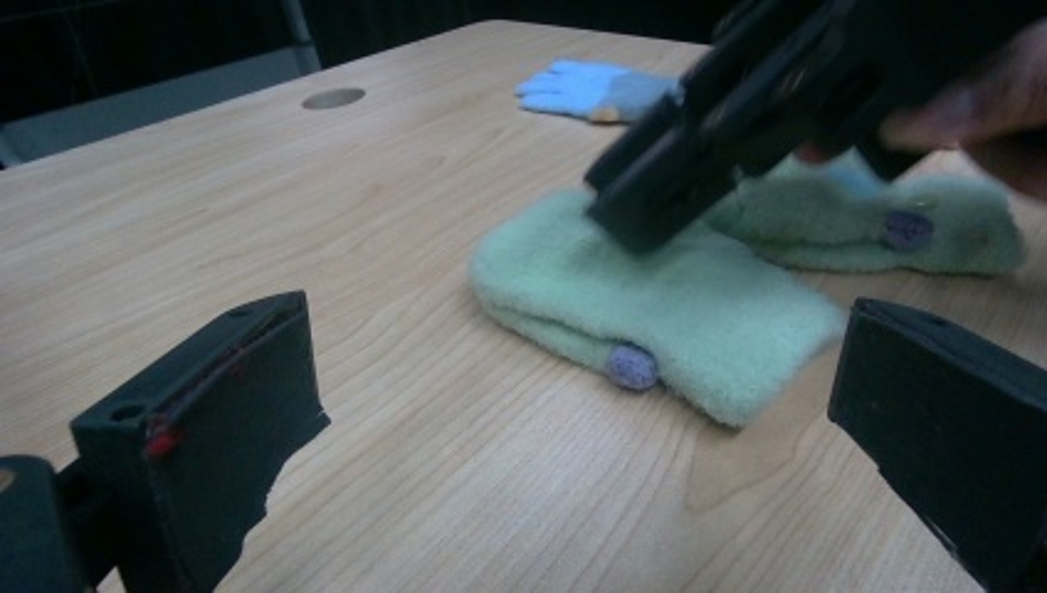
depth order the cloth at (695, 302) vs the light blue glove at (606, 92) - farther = The light blue glove.
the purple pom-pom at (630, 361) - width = 1.5cm.
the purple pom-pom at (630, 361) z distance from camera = 15.9cm.
